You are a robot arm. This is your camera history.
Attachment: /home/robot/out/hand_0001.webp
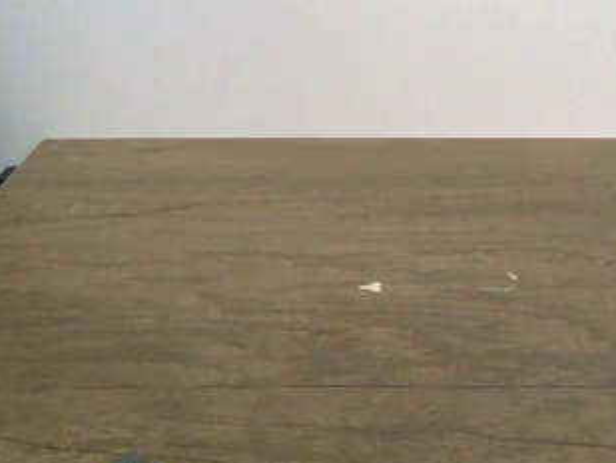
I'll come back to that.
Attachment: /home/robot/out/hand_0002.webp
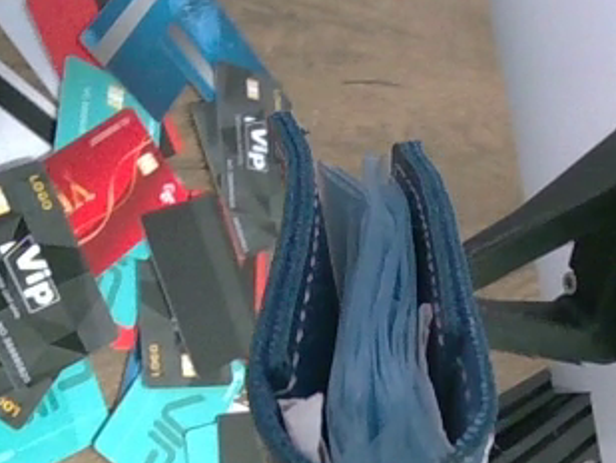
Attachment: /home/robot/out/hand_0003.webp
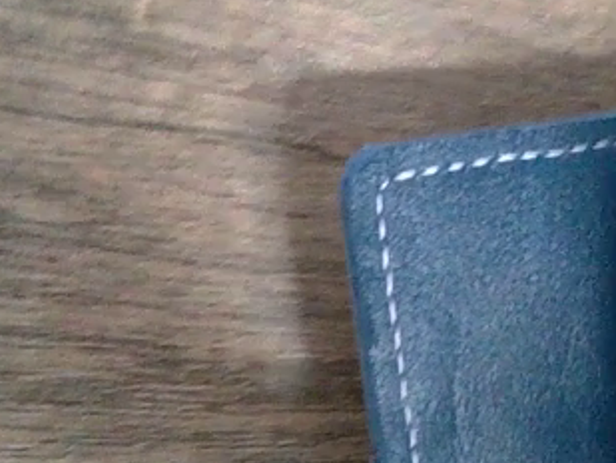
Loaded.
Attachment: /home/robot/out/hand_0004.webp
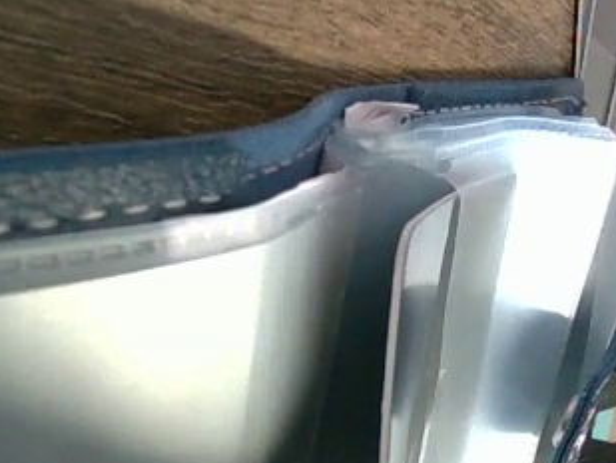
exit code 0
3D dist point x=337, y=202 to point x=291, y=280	1.0 cm.
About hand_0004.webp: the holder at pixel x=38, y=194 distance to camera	5.9 cm.
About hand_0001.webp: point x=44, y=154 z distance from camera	49.9 cm.
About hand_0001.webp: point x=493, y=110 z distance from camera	47.0 cm.
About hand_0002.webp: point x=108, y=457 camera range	35.3 cm.
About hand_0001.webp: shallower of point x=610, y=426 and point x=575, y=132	Point x=610, y=426.
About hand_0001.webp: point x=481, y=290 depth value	33.8 cm.
